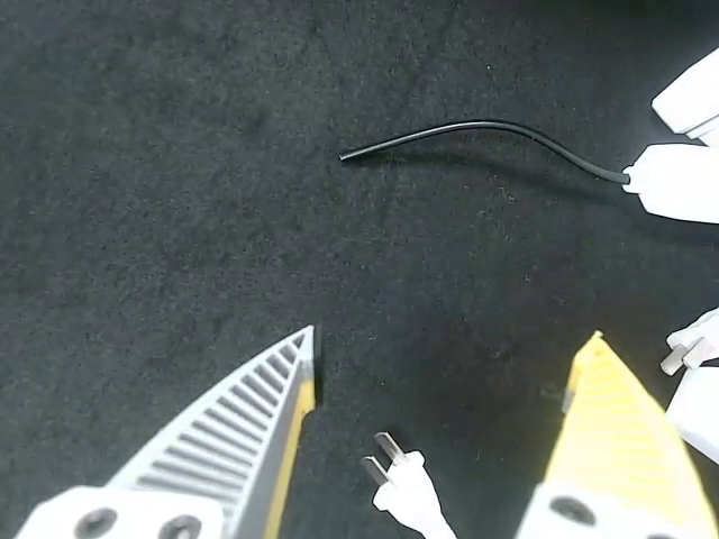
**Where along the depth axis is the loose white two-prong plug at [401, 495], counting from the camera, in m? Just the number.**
0.185

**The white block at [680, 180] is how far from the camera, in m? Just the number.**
0.212

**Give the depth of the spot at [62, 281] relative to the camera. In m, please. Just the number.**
0.198

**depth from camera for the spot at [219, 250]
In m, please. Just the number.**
0.206

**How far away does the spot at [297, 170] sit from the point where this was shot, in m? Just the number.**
0.215

